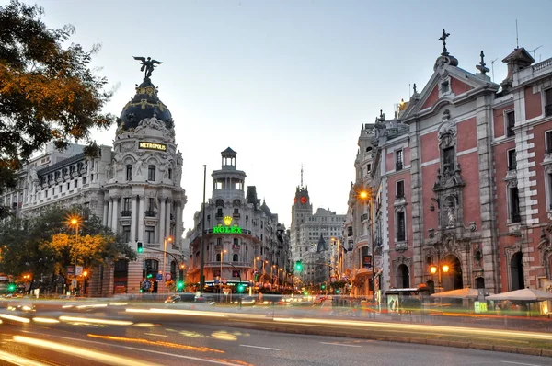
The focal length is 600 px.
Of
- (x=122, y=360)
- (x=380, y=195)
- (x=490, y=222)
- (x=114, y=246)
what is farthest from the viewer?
(x=114, y=246)

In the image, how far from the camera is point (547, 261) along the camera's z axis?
39938 millimetres

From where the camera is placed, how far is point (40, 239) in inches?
2768

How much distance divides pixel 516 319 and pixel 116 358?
79.1 feet

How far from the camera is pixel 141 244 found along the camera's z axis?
50844 mm

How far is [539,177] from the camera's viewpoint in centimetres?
4128

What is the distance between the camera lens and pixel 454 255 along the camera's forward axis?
48.4m

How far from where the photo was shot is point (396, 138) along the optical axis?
183 ft

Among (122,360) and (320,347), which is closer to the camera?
(122,360)

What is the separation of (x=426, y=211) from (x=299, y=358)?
36.9 m

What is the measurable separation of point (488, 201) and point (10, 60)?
38.4 meters

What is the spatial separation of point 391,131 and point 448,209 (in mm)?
17623

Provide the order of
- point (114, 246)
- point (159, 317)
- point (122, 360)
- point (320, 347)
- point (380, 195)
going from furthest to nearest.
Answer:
point (114, 246) > point (380, 195) > point (159, 317) > point (320, 347) > point (122, 360)

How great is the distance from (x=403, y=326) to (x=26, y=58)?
19.1 metres

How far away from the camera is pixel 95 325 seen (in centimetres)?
2934

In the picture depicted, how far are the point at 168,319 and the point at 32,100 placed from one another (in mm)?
21439

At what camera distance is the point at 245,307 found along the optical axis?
3528 cm

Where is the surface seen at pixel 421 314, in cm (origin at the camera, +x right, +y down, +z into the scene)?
(830, 747, 3422)

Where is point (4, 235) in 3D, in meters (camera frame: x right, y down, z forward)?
(-32.35, 6.29, 71.50)

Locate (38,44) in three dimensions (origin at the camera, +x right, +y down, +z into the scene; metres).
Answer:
(-6.06, -3.53, 15.30)

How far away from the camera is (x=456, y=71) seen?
163ft

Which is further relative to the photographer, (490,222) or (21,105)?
(490,222)
